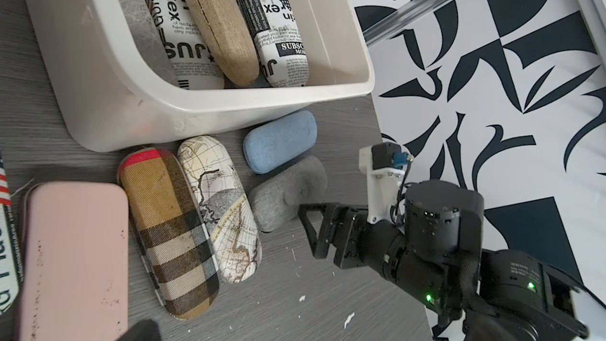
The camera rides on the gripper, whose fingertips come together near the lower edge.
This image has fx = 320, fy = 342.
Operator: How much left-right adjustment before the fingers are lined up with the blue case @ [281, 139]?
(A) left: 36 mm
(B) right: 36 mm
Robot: A
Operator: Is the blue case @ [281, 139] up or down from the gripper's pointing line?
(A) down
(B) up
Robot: A
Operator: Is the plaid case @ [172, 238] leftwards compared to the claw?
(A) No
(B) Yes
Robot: B
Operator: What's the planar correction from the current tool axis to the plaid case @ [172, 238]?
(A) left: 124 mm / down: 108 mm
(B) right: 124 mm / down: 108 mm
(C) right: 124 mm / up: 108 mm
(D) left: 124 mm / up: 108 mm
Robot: A
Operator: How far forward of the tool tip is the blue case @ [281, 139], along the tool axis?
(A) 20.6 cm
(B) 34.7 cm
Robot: B
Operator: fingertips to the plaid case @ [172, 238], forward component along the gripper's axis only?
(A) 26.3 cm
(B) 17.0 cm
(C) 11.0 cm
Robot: B
